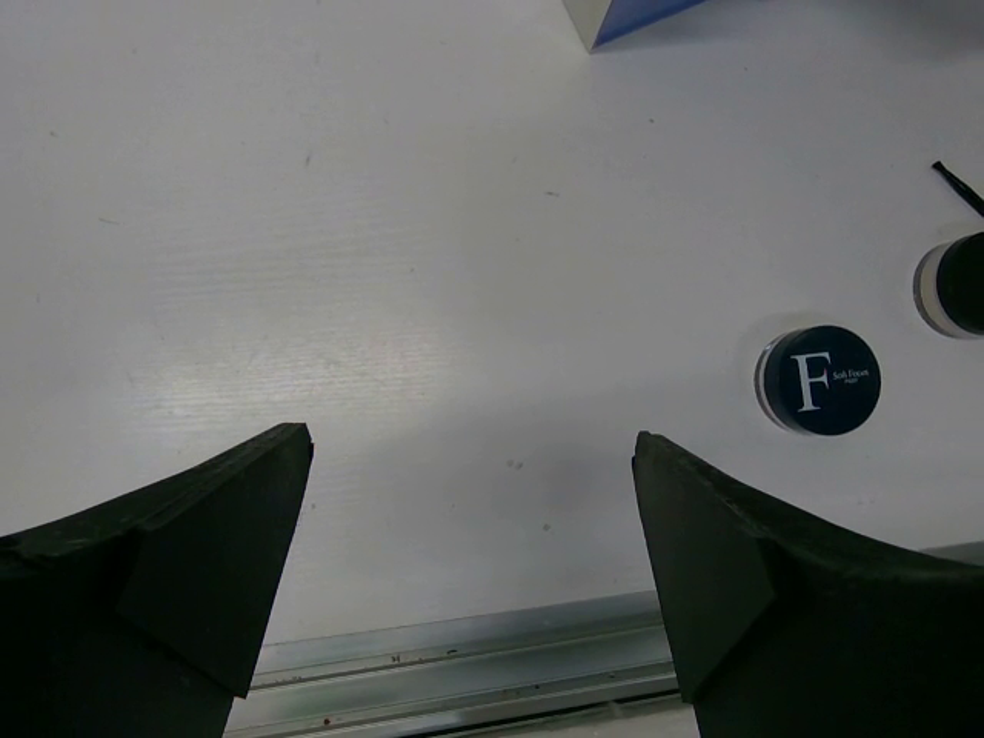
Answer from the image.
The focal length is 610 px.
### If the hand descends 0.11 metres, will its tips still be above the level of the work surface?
Yes.

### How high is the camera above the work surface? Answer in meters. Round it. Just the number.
0.35

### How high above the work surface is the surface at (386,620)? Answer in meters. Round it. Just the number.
0.00

